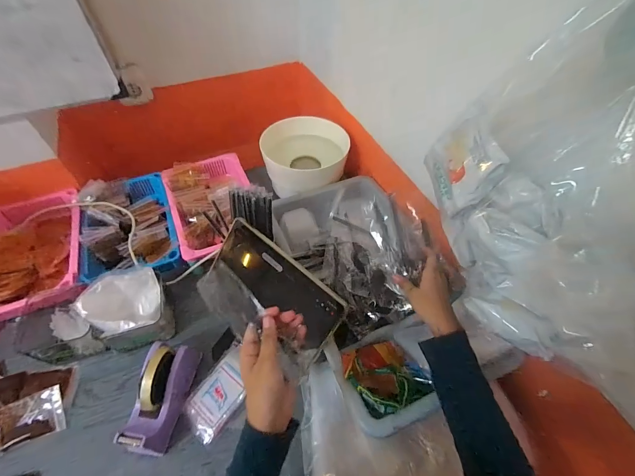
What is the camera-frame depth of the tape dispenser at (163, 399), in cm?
49.2
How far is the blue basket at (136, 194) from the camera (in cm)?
69.9
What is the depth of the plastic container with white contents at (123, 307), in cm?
56.3
